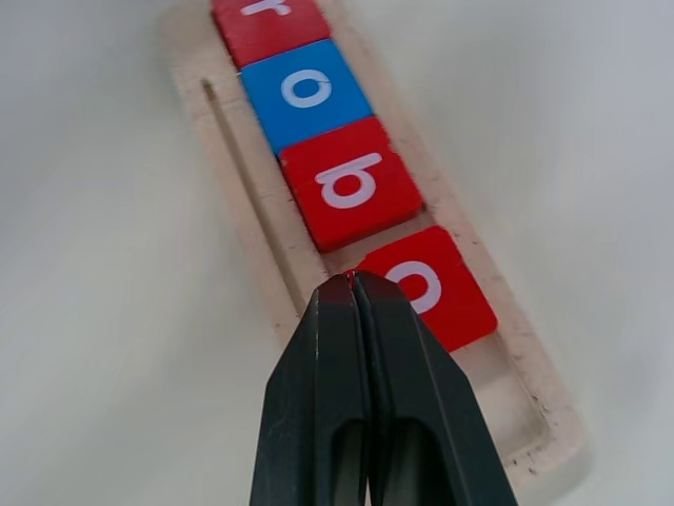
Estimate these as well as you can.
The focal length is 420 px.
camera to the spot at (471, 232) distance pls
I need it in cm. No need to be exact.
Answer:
12 centimetres
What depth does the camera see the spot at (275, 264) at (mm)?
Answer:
115 millimetres
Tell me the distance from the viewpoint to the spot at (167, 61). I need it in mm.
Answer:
149 millimetres
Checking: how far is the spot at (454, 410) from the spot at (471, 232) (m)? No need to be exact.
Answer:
0.07 metres
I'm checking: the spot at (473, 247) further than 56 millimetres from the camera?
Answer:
yes
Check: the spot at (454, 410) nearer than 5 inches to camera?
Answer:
yes
